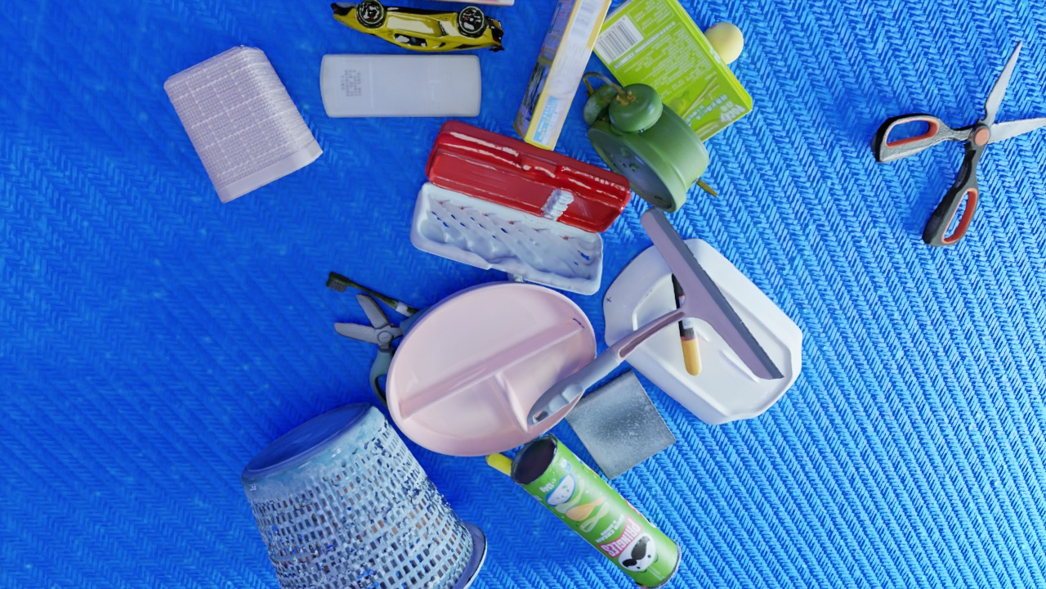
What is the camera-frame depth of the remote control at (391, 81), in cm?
71.1
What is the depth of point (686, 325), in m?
0.801
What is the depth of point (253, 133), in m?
0.628
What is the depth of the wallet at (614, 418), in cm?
88.3
